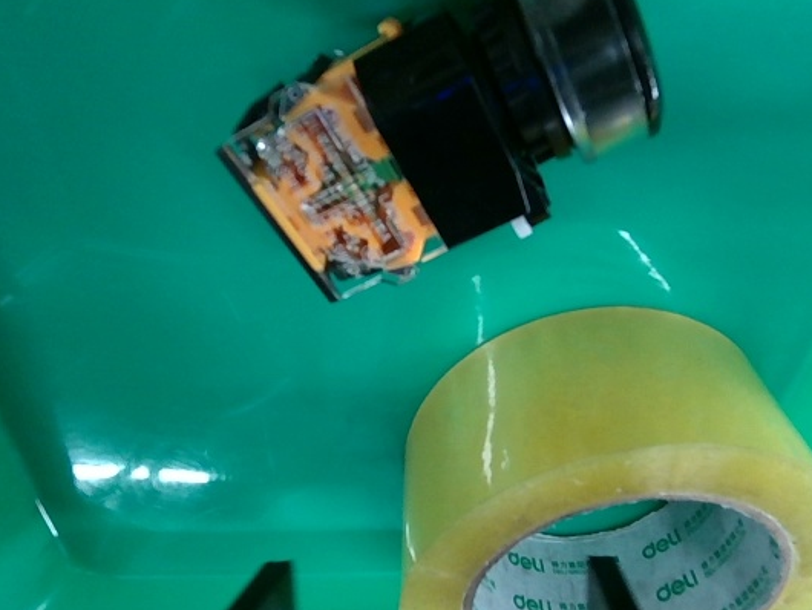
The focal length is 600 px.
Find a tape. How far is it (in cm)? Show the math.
Position in the image: (589, 416)
Opposite edges: (405, 547), (811, 453)
Size in the image = sqrt((811 - 405)^2 + (547 - 453)^2) = 417 px
Real size ≈ 9.2 cm
Distance = focal length * real size / size in the image = 600 * 9.2 / 417 = 13.2 cm
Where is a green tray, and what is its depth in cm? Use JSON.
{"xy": [196, 420], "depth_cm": 15.8}
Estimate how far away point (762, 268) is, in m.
0.144
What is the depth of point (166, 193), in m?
0.121
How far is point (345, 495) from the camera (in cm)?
18.2
